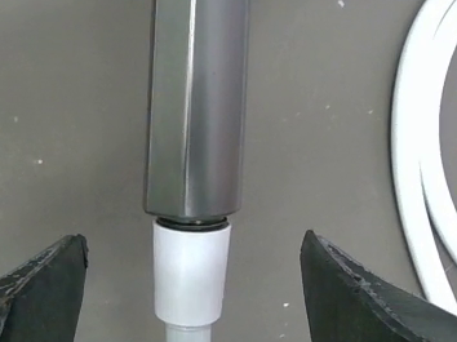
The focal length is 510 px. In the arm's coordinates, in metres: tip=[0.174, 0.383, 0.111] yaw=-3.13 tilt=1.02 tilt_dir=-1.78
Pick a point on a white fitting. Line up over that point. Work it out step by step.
White fitting: pixel (190, 258)
Spot straight below the gripper: (193, 247)
Offset right in the picture ≈ -0.004 m
Offset up in the picture ≈ -0.003 m
Picture right, in the arm's axes = (cos(yaw), sin(yaw)) = (cos(-3.13), sin(-3.13)) = (-1.000, -0.012)
Picture up, in the arm's axes = (-sin(yaw), cos(yaw)) = (0.012, -1.000)
Move = offset right × picture right + offset up × picture up = -0.004 × (-1.000, -0.012) + (-0.003) × (0.012, -1.000) = (0.004, 0.003) m
Goal = tip + move = (0.174, 0.383) + (0.004, 0.003) = (0.178, 0.386) m
Length of the move = √(0.004² + 0.003²) = 0.005 m
Lined up before moving (within 0.02 m)? 0.005 < 0.02, so yes
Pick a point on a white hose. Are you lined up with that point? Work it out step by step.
White hose: pixel (422, 194)
Spot straight below the gripper: (193, 247)
Offset right in the picture ≈ 0.160 m
Offset up in the picture ≈ 0.026 m
Picture right, in the arm's axes = (cos(yaw), sin(yaw)) = (cos(-3.13), sin(-3.13)) = (-1.000, -0.012)
Picture up, in the arm's axes = (-sin(yaw), cos(yaw)) = (0.012, -1.000)
Move = offset right × picture right + offset up × picture up = 0.160 × (-1.000, -0.012) + 0.026 × (0.012, -1.000) = (-0.160, -0.028) m
Goal = tip + move = (0.174, 0.383) + (-0.160, -0.028) = (0.014, 0.355) m
Length of the move = √((-0.160)² + (-0.028)²) = 0.162 m
Lined up (within 0.02 m)? 0.162 ≥ 0.02, so no
